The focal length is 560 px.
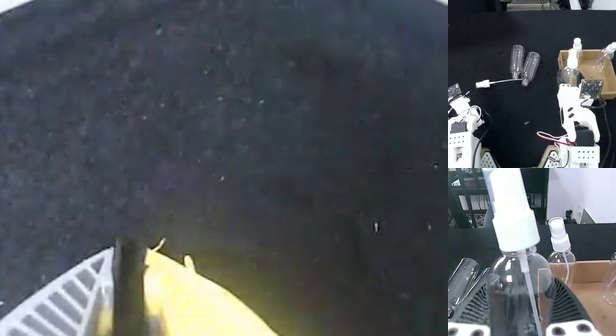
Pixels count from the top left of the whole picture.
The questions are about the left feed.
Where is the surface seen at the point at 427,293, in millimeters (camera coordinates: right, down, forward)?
(50, 31, 141)

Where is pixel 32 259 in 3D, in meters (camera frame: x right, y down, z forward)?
(-0.041, 0.020, 0.117)

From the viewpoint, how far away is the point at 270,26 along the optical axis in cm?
13.0

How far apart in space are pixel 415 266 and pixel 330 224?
0.96 inches

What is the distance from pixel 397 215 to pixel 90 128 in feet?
0.250

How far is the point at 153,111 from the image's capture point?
0.405ft

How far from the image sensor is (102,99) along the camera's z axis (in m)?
0.121

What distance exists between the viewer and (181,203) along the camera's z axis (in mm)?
125

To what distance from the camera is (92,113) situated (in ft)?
0.395

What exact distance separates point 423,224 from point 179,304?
0.067 metres

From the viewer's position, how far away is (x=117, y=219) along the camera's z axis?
0.399ft

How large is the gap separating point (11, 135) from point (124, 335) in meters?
0.050

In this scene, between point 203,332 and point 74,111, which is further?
point 74,111

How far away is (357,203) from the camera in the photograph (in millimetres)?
136

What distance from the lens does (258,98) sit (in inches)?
5.09

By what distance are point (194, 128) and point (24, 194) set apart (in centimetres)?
4.0

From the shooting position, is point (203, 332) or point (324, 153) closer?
point (203, 332)

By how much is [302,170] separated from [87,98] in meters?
0.052

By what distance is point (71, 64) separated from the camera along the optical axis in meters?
0.119

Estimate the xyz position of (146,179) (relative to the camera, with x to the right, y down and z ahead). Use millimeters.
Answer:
(-17, 3, 123)
